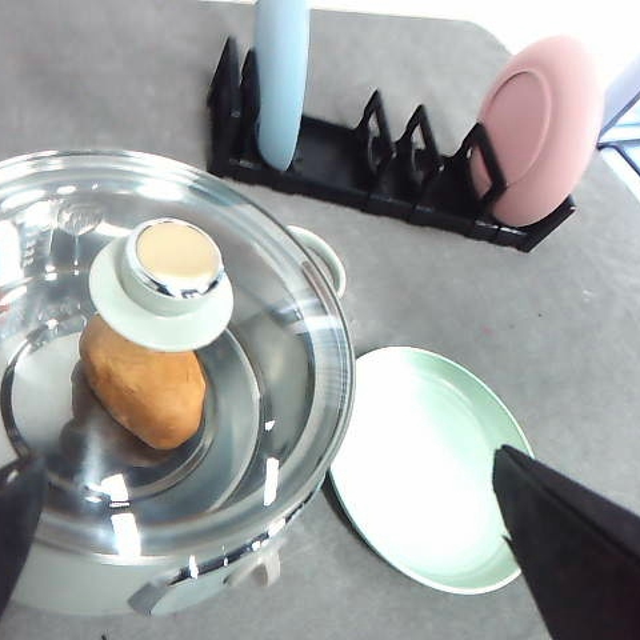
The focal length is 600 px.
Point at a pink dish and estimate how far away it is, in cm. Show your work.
Position in the image: (540, 128)
Edge pixels: (532, 43), (553, 211)
Size in pixels = √((553 - 532)² + (211 - 43)²) = 169 px
Actual size ≈ 17.6 cm
Depth = focal length · actual size / size in pixels = 600 · 17.6 / 169 = 62.5 cm
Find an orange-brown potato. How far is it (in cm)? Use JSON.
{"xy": [148, 392], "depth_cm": 34.8}
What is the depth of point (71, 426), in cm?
38.9
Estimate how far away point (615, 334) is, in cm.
72.2
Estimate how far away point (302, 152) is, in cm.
67.7
